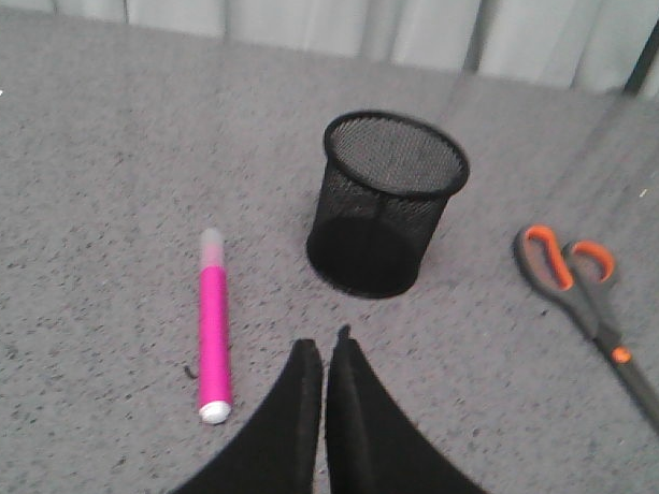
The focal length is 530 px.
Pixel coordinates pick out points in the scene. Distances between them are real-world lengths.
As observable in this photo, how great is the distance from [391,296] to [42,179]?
0.837ft

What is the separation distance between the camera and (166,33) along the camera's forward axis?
553 millimetres

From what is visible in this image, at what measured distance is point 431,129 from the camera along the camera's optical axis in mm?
339

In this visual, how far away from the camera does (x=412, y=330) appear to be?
1.118 ft

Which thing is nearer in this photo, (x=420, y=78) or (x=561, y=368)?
(x=561, y=368)

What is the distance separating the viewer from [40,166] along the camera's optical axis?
14.91 inches

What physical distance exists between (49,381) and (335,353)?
0.225m

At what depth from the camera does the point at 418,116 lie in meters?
0.535

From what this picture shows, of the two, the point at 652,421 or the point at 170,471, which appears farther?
the point at 652,421

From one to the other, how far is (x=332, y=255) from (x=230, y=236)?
76 mm

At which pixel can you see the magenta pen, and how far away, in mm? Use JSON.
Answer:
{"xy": [213, 330], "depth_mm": 298}

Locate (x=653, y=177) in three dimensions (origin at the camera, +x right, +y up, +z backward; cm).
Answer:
(32.5, 7.0, -53.6)

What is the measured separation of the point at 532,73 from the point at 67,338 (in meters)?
0.608

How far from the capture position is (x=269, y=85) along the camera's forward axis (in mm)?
522

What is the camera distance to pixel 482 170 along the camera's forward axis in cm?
48.8

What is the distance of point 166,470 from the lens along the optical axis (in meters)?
0.256

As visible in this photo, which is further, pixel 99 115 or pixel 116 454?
pixel 99 115

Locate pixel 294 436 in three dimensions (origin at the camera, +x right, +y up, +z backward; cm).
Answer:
(-0.5, -2.7, -7.7)
